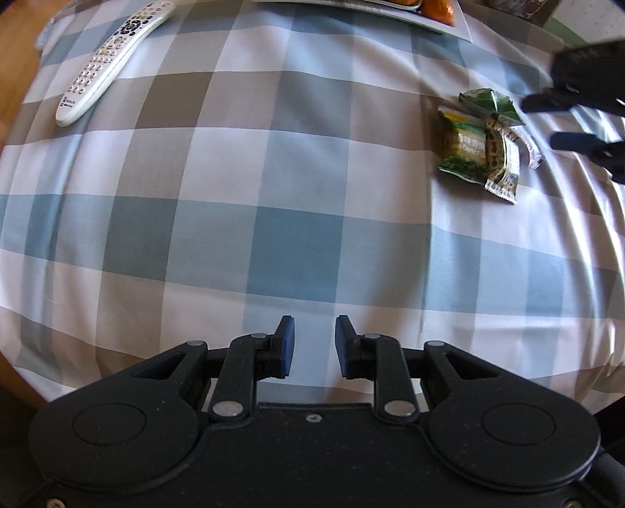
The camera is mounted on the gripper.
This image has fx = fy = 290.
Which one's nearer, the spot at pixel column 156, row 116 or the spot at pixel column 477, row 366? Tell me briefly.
The spot at pixel column 477, row 366 is closest.
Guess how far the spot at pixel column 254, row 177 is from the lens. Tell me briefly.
Somewhere near 207 millimeters.
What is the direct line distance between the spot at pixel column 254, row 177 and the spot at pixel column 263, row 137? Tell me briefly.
Just about 34 millimeters.
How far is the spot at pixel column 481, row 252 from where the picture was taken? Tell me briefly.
I'd say 215 millimeters.
